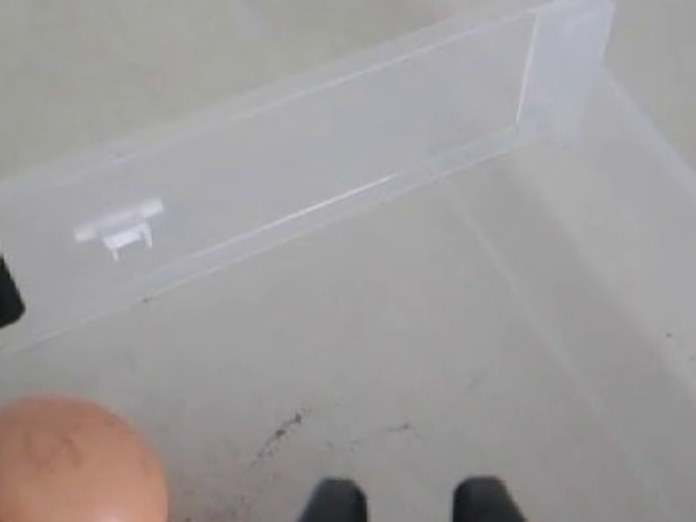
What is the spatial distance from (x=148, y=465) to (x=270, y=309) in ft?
0.300

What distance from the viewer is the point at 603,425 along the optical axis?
0.319 meters

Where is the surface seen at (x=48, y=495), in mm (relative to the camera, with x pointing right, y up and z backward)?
(-77, -61, -262)

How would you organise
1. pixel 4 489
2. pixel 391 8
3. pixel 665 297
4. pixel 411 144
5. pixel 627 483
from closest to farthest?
1. pixel 4 489
2. pixel 627 483
3. pixel 665 297
4. pixel 411 144
5. pixel 391 8

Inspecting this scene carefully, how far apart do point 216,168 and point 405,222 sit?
0.239ft

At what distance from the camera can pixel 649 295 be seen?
1.142 feet

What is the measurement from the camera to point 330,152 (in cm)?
37.8

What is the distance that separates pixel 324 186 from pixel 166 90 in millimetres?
89

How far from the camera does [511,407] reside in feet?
1.067

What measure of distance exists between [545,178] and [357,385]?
4.58 inches

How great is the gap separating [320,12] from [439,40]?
0.101 m

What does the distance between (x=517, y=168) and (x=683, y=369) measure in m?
0.104

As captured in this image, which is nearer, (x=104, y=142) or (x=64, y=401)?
(x=64, y=401)

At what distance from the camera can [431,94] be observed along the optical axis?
38.2cm

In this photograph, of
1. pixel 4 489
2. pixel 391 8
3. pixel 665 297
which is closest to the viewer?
pixel 4 489

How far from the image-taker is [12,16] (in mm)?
449

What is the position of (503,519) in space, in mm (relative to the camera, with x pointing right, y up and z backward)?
(16, -27, -102)

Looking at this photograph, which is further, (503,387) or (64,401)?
(503,387)

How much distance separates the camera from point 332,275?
14.14 inches

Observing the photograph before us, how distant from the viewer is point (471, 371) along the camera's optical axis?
334 millimetres

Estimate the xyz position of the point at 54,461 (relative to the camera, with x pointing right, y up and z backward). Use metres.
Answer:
(-0.077, -0.053, -0.268)

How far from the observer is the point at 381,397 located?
1.080ft

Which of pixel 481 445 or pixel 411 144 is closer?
pixel 481 445
